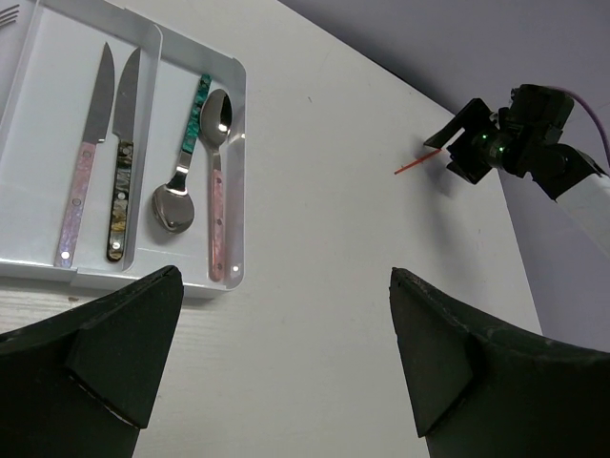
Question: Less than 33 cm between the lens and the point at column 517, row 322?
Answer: Nope.

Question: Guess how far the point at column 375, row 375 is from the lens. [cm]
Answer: Approx. 45.4 cm.

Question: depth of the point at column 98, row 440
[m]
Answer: Approx. 0.090 m.

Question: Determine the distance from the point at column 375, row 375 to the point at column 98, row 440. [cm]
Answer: Approx. 41.0 cm.

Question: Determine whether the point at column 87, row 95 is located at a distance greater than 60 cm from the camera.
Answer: Nope.

